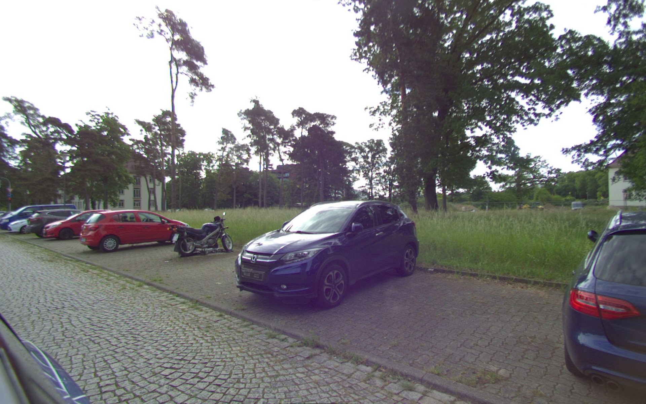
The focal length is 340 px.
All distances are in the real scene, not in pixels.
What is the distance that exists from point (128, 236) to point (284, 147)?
66991 mm

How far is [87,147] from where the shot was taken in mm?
46439

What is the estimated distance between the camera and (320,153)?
6296 cm

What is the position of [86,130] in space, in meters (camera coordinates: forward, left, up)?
(57.85, 39.91, 11.81)

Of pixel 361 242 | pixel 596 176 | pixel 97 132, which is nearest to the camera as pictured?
pixel 361 242

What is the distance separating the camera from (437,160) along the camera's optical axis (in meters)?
25.8

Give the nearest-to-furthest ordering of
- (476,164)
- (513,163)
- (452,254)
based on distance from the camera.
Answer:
(452,254), (513,163), (476,164)

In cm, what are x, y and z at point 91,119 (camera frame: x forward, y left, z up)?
(5793, 3911, 1371)

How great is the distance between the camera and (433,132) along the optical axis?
1061 inches

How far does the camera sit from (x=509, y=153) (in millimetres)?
25912

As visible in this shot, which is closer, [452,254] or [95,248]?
[452,254]

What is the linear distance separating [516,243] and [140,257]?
1095 cm

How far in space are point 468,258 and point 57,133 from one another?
55.6 metres

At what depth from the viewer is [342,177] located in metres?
60.3

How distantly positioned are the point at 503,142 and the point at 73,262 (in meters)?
27.1

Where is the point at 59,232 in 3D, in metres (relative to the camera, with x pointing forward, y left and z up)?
(17.02, 13.12, -1.54)

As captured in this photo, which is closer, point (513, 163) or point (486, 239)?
point (486, 239)

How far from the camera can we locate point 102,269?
29.1 feet

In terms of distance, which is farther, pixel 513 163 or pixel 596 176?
pixel 513 163

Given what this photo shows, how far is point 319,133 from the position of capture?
6483 cm

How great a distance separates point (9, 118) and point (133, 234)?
202 feet

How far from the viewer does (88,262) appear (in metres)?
10.2

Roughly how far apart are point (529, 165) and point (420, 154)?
9.74m
